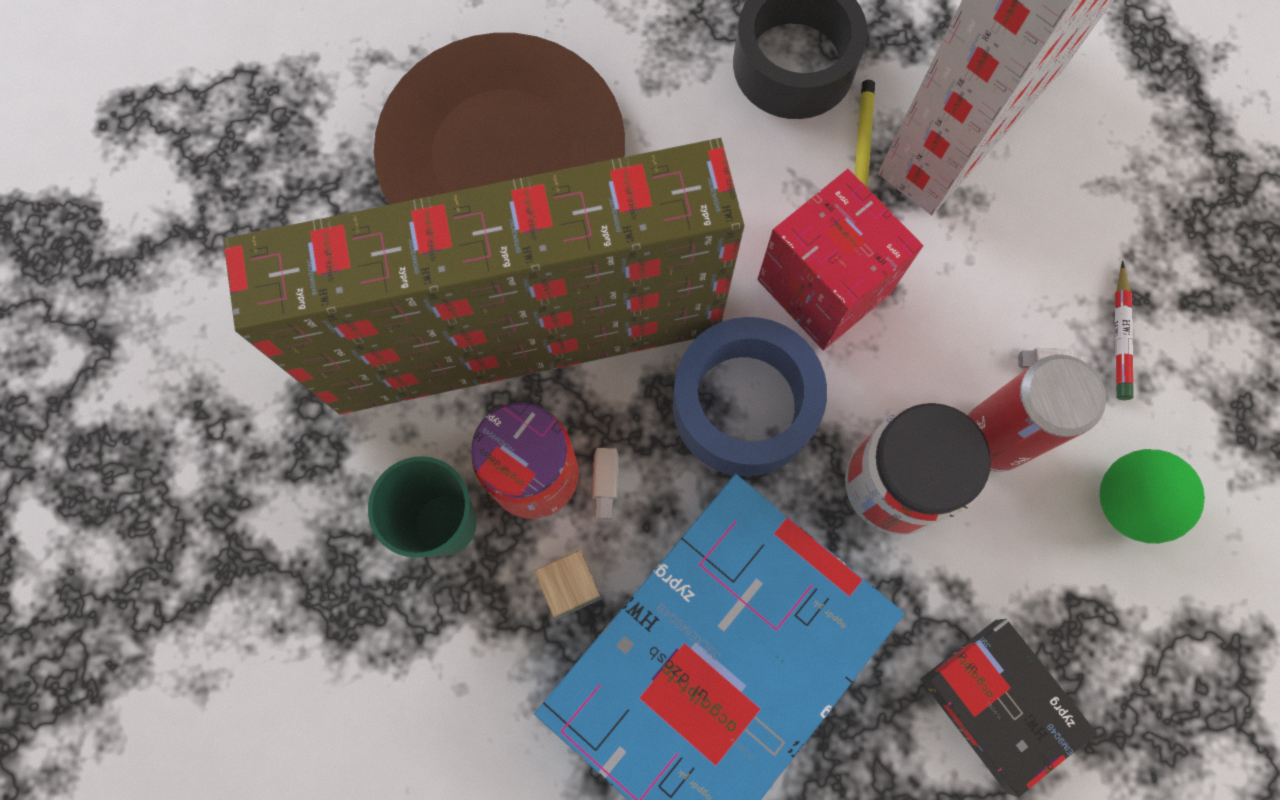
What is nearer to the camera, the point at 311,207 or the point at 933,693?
the point at 933,693

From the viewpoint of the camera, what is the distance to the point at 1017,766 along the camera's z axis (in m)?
0.69

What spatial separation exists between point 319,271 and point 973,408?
1.568 feet

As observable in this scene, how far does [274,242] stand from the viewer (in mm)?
586

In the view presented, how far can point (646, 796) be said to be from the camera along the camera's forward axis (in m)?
0.65

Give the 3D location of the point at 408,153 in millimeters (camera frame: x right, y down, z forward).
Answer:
(-184, -196, 814)

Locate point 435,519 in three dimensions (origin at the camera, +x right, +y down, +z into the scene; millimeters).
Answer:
(-150, 88, 750)

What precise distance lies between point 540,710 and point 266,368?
13.26 inches

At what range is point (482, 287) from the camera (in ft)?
1.94

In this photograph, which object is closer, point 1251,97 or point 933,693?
point 933,693

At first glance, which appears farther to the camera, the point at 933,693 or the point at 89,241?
the point at 89,241

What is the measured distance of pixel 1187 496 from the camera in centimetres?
69.1

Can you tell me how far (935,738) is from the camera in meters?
0.72

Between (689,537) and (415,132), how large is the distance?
1.296 ft

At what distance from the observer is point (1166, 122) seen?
831 millimetres

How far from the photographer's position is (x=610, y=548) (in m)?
0.75

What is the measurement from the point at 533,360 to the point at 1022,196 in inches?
16.19
